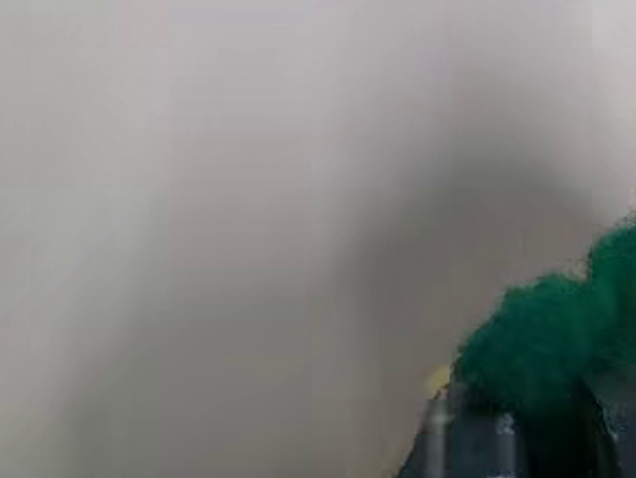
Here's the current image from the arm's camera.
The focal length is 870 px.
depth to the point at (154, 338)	12.2 centimetres
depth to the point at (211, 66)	14.9 centimetres
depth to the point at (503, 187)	14.7 centimetres
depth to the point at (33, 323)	12.1 centimetres
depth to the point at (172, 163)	13.8 centimetres
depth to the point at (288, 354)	12.4 centimetres
